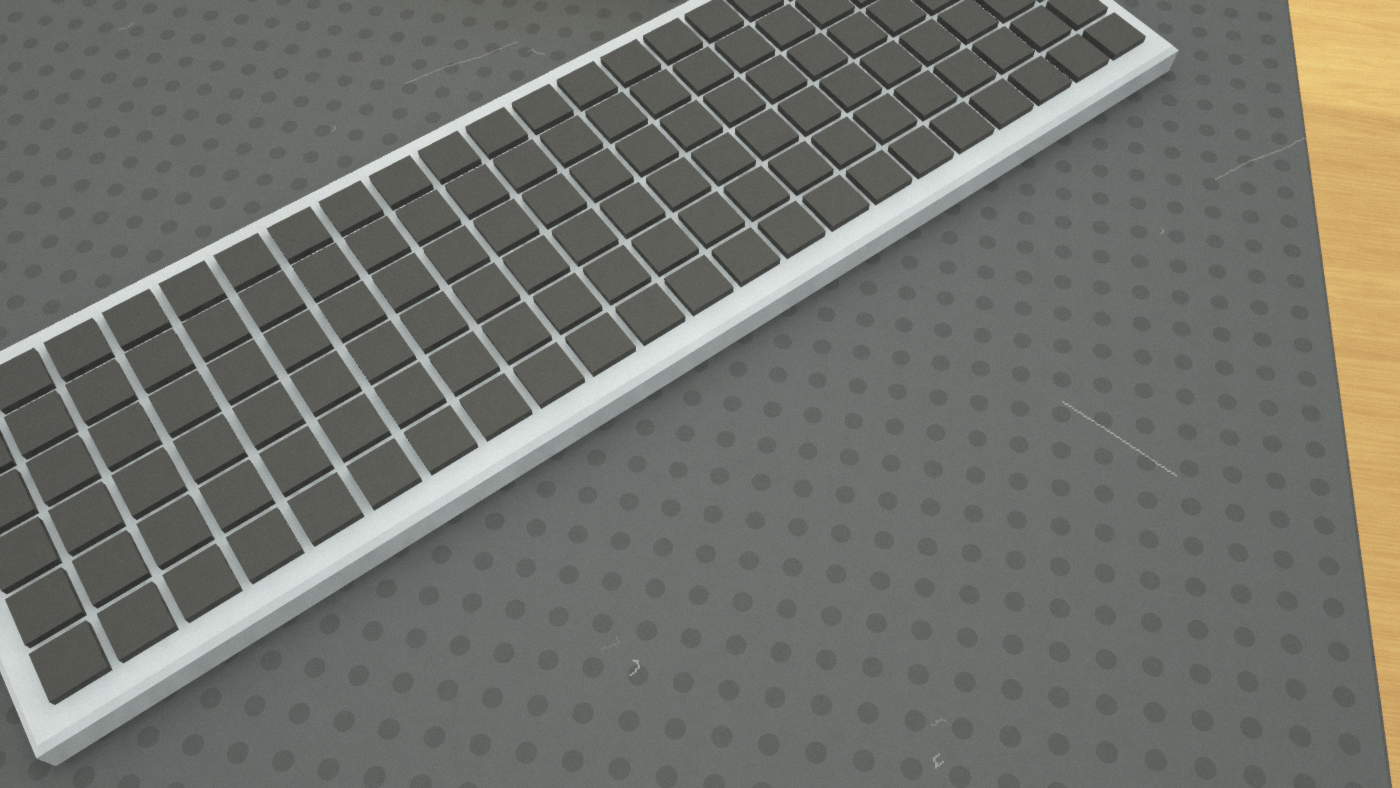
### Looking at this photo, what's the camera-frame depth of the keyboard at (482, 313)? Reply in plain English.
The camera is 35.5 cm from the keyboard at (482, 313).

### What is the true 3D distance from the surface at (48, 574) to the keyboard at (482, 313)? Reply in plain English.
Estimated: 14.2 cm.

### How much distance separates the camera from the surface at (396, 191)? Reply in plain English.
Depth: 38.0 cm.

